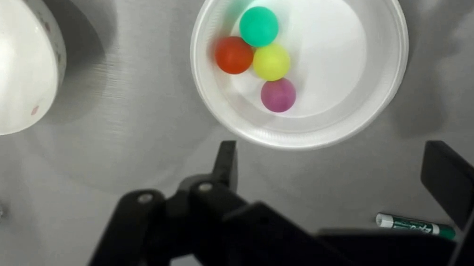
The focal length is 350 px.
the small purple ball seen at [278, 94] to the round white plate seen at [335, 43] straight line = 3.2 inches
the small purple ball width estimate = 1.5 inches
